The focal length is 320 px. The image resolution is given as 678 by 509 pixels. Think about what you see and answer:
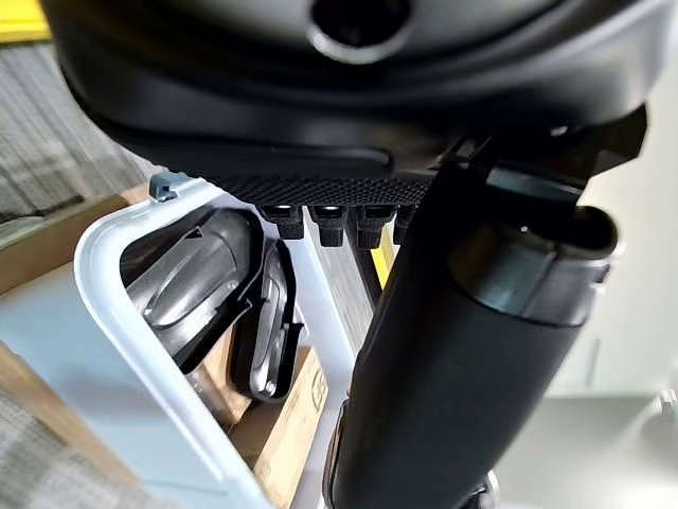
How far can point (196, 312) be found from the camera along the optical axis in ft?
1.41

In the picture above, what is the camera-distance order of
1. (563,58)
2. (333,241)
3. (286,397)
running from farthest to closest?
(286,397), (333,241), (563,58)

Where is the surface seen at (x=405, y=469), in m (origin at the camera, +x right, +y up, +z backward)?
(0.013, -0.050, -0.080)

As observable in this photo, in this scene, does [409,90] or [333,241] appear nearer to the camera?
[409,90]

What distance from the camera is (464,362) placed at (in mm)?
62

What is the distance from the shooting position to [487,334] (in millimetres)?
58

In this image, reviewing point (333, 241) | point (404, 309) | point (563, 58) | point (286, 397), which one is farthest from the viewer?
point (286, 397)

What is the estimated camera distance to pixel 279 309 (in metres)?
0.57

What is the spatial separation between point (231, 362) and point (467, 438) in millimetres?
501

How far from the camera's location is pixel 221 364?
1.620 feet

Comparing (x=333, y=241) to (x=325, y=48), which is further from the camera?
(x=333, y=241)

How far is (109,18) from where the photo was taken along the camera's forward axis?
46 millimetres

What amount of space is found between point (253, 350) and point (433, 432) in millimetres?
474

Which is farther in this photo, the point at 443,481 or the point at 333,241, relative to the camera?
the point at 333,241

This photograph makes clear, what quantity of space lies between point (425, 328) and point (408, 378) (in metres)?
0.01

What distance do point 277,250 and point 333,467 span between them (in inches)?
18.07

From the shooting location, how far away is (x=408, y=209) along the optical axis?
0.530ft

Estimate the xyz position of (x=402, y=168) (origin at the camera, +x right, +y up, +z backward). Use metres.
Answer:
(0.009, 0.019, -0.062)

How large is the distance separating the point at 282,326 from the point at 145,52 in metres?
0.56

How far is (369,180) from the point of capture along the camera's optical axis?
0.08 m

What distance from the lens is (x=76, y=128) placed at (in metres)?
0.65

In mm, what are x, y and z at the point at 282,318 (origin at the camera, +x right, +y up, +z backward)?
(-130, -94, -579)

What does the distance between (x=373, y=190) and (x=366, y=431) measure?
6.8 cm
